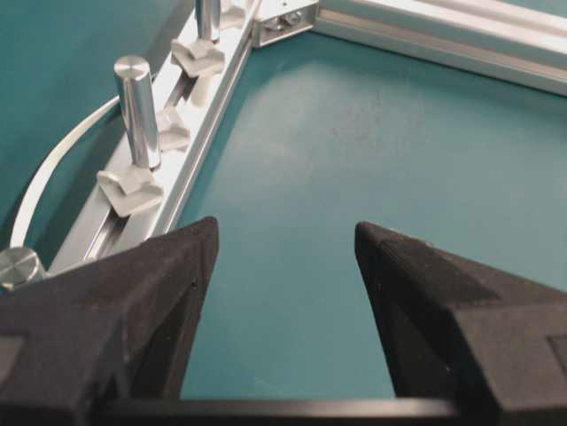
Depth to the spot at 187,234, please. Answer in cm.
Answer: About 14.8 centimetres from the camera.
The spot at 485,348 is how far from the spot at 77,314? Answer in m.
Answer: approx 0.064 metres
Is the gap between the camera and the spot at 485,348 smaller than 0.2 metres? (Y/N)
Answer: Y
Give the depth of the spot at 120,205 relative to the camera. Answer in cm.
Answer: 21.7 centimetres.
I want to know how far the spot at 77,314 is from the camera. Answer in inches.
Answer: The depth is 3.7 inches.
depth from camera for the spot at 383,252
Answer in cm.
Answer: The camera is 13.0 centimetres from the spot at 383,252.
